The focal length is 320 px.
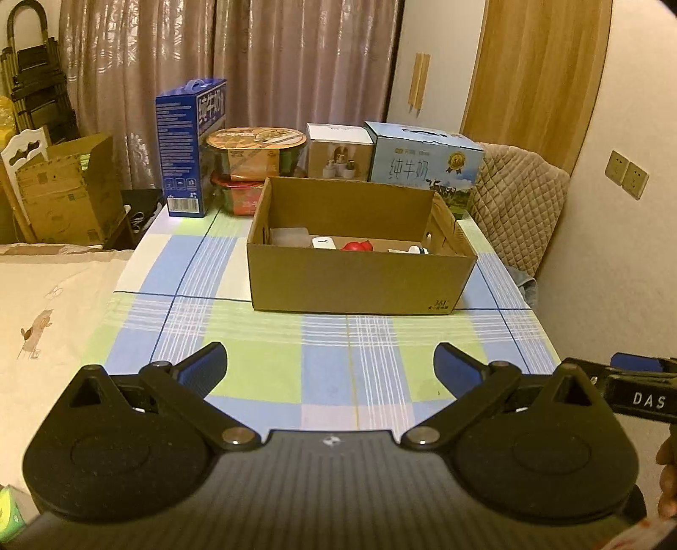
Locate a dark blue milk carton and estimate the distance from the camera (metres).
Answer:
[191, 148], 0.549 metres

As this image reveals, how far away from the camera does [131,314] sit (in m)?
0.43

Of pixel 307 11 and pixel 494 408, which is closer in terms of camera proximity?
pixel 494 408

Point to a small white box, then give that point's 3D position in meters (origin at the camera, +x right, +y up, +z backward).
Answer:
(339, 152), at (0.017, 0.234, -0.616)

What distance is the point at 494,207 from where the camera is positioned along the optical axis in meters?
0.82

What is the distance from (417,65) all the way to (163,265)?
3.515 feet

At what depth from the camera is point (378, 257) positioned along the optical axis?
1.364 ft

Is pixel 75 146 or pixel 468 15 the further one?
pixel 75 146

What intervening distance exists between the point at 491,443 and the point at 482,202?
0.90 m

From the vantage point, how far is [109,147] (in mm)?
964

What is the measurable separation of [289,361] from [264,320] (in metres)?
0.08

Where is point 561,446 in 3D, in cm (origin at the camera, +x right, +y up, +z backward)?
(4.9, -3.8, -4.5)

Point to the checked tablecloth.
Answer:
[271,372]

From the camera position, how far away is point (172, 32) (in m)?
1.07

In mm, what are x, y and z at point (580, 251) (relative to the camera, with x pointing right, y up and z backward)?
(838, 56, -814)

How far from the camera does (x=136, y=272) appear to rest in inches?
19.85

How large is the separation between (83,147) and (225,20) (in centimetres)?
82.0

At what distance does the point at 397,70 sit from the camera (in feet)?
4.04

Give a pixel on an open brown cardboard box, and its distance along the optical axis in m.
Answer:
(360, 275), 0.437 m

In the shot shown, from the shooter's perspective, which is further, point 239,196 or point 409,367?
point 239,196

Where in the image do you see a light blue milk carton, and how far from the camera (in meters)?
(423, 161), 0.641 meters

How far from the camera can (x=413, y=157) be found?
0.63m
